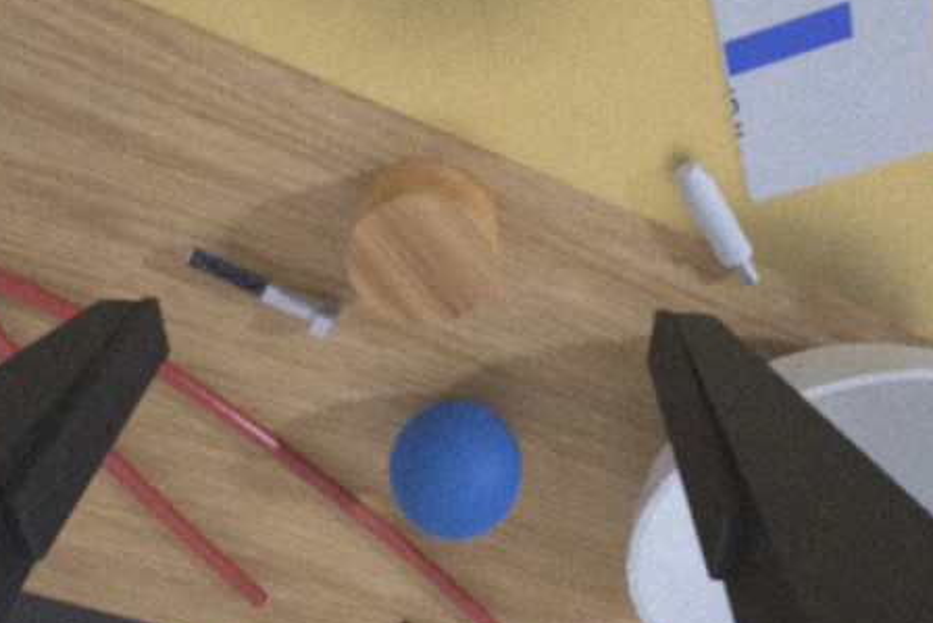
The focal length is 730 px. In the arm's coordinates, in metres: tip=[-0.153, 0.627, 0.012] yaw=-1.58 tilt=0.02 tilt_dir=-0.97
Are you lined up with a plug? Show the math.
Plug: at (715, 221)
Where the gripper would land: (440, 83)
Gap right in the image ~ 0.077 m
Gap up in the image ~ -0.035 m
Image right, in the arm's axes = (cos(yaw), sin(yaw)) = (cos(-1.58), sin(-1.58)) = (-0.009, -1.000)
Image up, in the arm's axes = (-sin(yaw), cos(yaw)) = (1.000, -0.009)
Move = gap right * image right + gap up * image up = 0.077 * (-0.009, -1.000) + (-0.035) * (1.000, -0.009) = (-0.036, -0.077) m
Goal = tip + move = (-0.153, 0.627) + (-0.036, -0.077) = (-0.189, 0.550) m
Distance to move = sqrt((-0.036)**2 + (-0.077)**2) = 0.085 m
Lined up (within 0.02 m)? 0.085 >= 0.02, so no
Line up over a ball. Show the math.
Ball: at (455, 469)
Where the gripper would land: (440, 83)
Gap right in the image ~ 0.005 m
Gap up in the image ~ -0.105 m
Image right, in the arm's axes = (cos(yaw), sin(yaw)) = (cos(-1.58), sin(-1.58)) = (-0.009, -1.000)
Image up, in the arm's axes = (-sin(yaw), cos(yaw)) = (1.000, -0.009)
Move = gap right * image right + gap up * image up = 0.005 * (-0.009, -1.000) + (-0.105) * (1.000, -0.009) = (-0.105, -0.004) m
Goal = tip + move = (-0.153, 0.627) + (-0.105, -0.004) = (-0.258, 0.623) m
Distance to move = sqrt((-0.105)**2 + (-0.004)**2) = 0.105 m
Already lined up (within 0.02 m)? 0.105 >= 0.02, so no
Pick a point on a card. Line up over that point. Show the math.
Card: at (827, 11)
Where the gripper would land: (440, 83)
Gap right in the image ~ 0.100 m
Gap up in the image ~ 0.022 m
Image right, in the arm's axes = (cos(yaw), sin(yaw)) = (cos(-1.58), sin(-1.58)) = (-0.009, -1.000)
Image up, in the arm's axes = (-sin(yaw), cos(yaw)) = (1.000, -0.009)
Move = gap right * image right + gap up * image up = 0.100 * (-0.009, -1.000) + 0.022 * (1.000, -0.009) = (0.021, -0.100) m
Goal = tip + move = (-0.153, 0.627) + (0.021, -0.100) = (-0.132, 0.527) m
Distance to move = sqrt(0.021**2 + (-0.100)**2) = 0.102 m
Already lined up (within 0.02 m)? 0.102 >= 0.02, so no
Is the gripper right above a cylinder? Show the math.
Cylinder: at (423, 242)
Where the gripper would land: (440, 83)
Gap right in the image ~ -0.004 m
Gap up in the image ~ -0.035 m
Image right, in the arm's axes = (cos(yaw), sin(yaw)) = (cos(-1.58), sin(-1.58)) = (-0.009, -1.000)
Image up, in the arm's axes = (-sin(yaw), cos(yaw)) = (1.000, -0.009)
Move = gap right * image right + gap up * image up = -0.004 * (-0.009, -1.000) + (-0.035) * (1.000, -0.009) = (-0.035, 0.004) m
Goal = tip + move = (-0.153, 0.627) + (-0.035, 0.004) = (-0.188, 0.631) m
Distance to move = sqrt((-0.035)**2 + 0.004**2) = 0.035 m
Lined up (within 0.02 m)? 0.035 >= 0.02, so no
